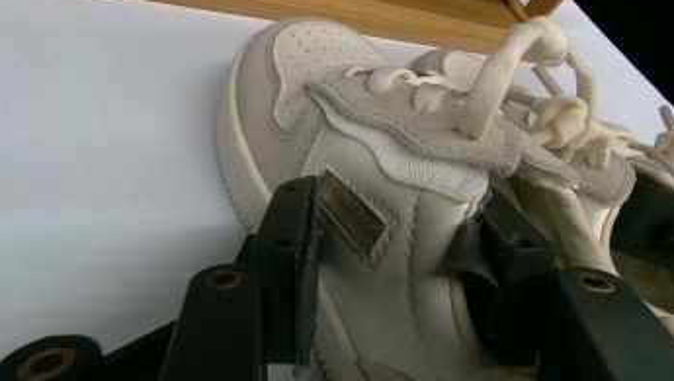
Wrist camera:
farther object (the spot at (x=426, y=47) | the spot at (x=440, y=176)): spot at (x=426, y=47)
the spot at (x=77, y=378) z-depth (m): 0.054
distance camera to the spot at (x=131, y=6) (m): 0.169
